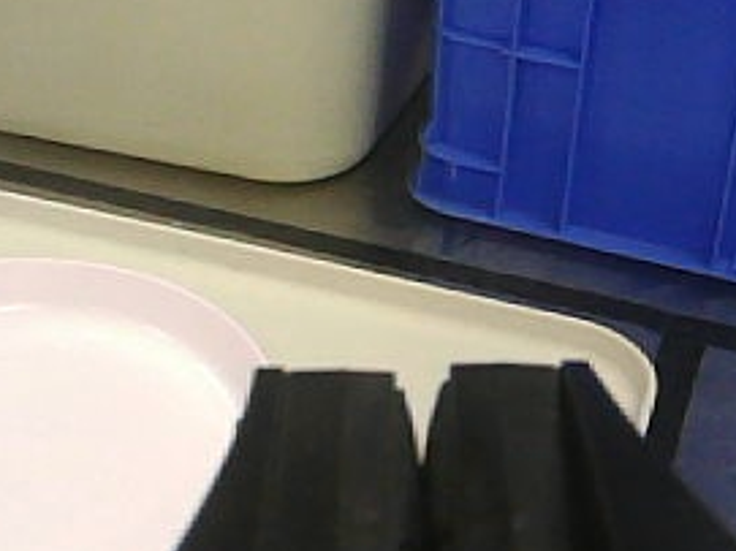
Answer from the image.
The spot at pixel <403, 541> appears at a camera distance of 0.091 m.
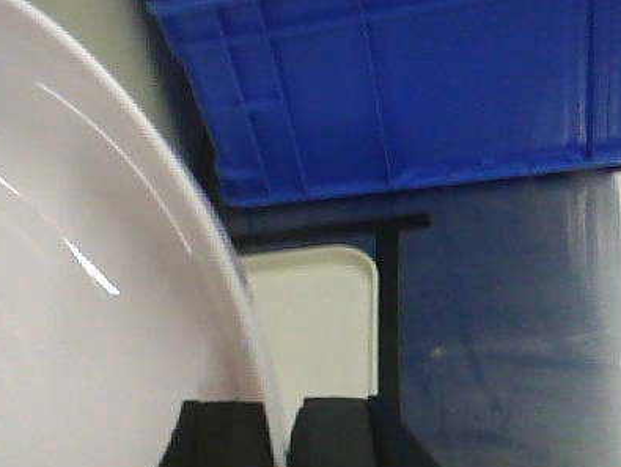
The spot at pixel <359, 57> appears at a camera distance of 0.514 m.
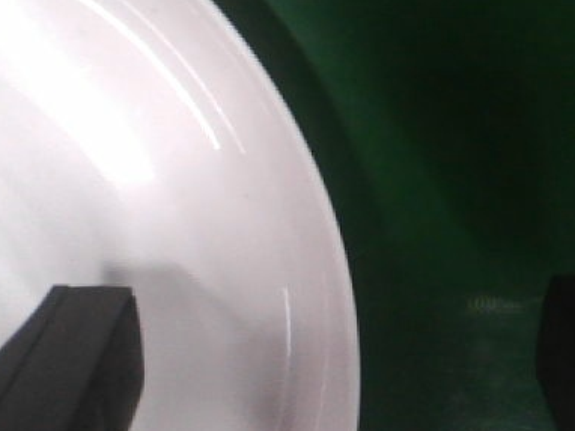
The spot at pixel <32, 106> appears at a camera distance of 0.134 m.
